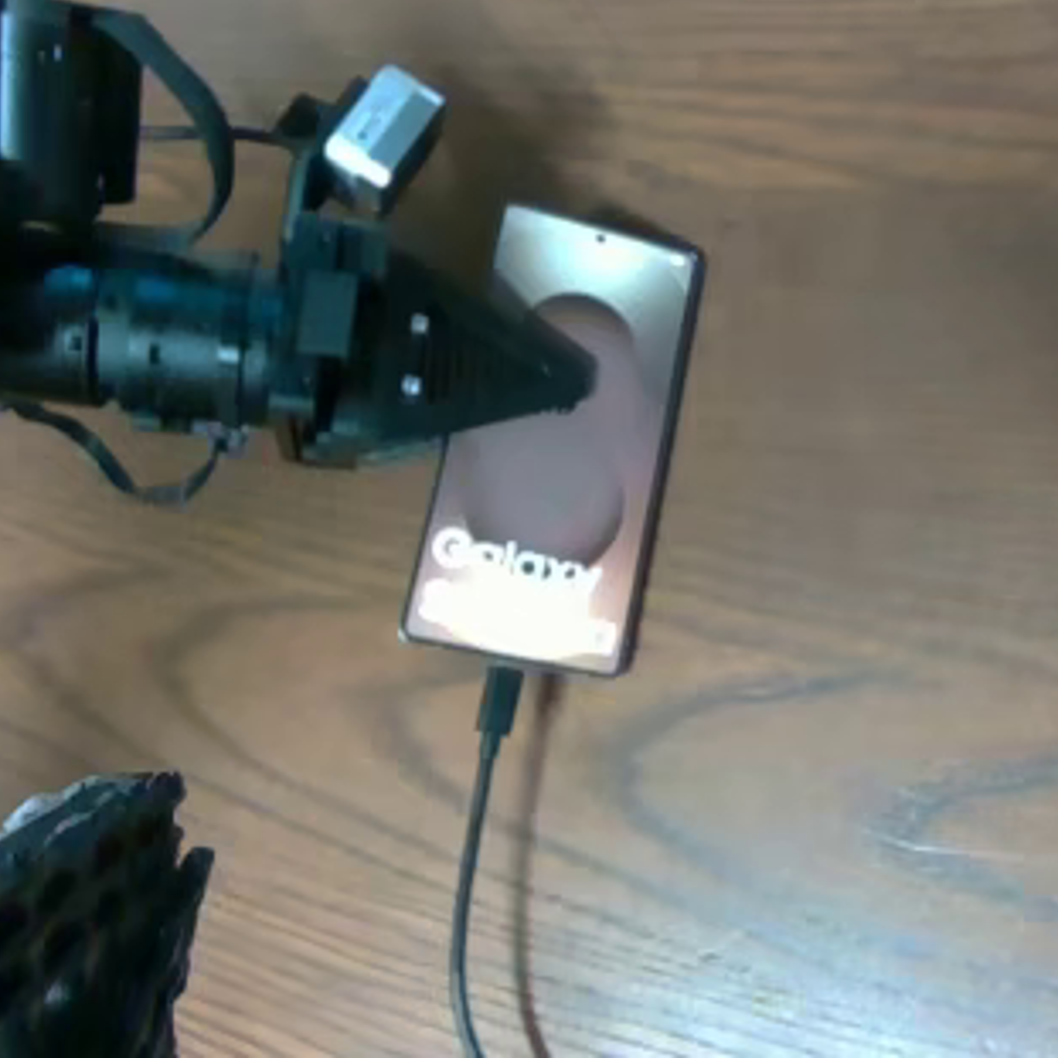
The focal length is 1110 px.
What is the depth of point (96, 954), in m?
0.081
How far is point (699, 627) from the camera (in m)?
0.381
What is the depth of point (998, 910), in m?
0.323
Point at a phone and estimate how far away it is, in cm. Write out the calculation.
Pixel: (542, 518)
Endpoints: (511, 662), (609, 231)
Apparent span = √((609 - 511)² + (662 - 231)²) = 442 px
Actual span ≈ 16.5 cm
Distance = focal length × actual span / apparent span = 1110 × 16.5 / 442 = 41.4 cm
